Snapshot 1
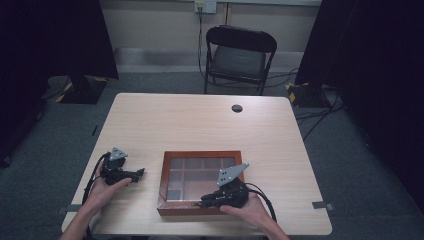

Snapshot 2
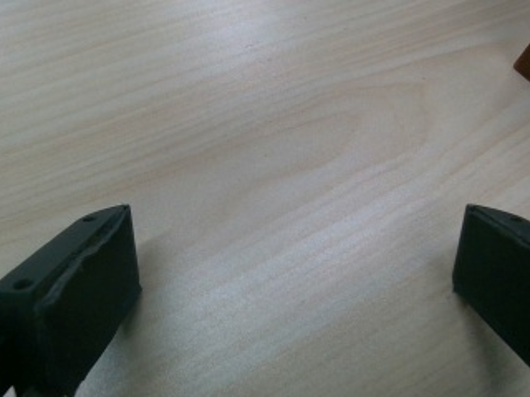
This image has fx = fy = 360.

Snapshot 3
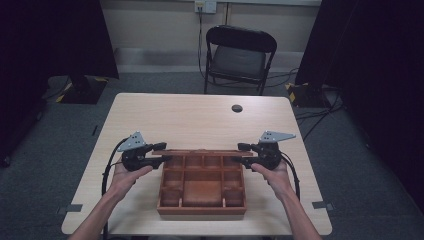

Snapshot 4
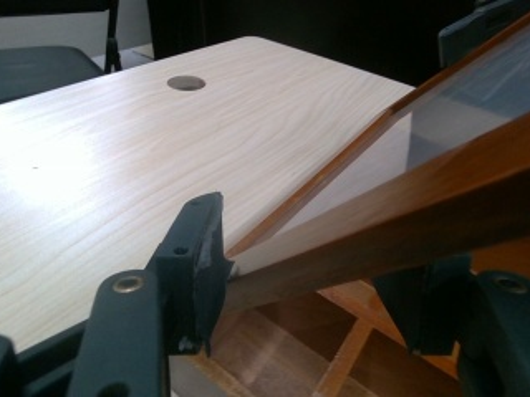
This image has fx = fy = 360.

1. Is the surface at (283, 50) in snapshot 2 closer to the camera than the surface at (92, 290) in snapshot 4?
Yes.
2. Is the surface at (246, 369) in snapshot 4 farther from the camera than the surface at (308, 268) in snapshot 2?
Yes.
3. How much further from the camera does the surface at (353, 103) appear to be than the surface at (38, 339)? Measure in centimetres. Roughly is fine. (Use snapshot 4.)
28
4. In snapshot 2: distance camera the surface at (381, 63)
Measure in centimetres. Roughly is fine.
14
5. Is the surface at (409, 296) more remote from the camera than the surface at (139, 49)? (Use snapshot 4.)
No.
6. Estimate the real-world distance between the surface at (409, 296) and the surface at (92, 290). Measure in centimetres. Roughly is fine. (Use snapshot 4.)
20
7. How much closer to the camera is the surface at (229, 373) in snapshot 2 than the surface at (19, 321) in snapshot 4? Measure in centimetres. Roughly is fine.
11
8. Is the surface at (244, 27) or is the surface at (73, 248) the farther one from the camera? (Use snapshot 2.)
surface at (244, 27)
